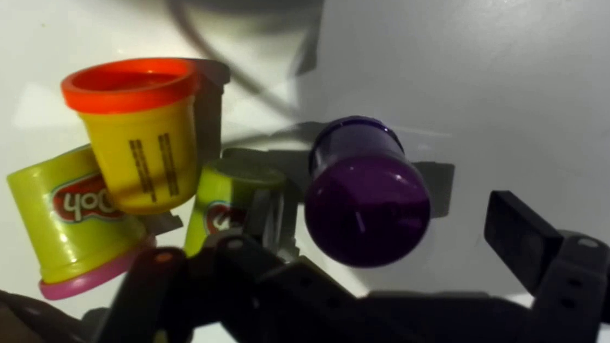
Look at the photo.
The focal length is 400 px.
Seen from the camera, the purple container lies at a depth of 143 mm.
A grasp on the purple container requires a jaw opening of about 43 mm.
The distance between the lens and the red lid near 118,96 is 140 mm.
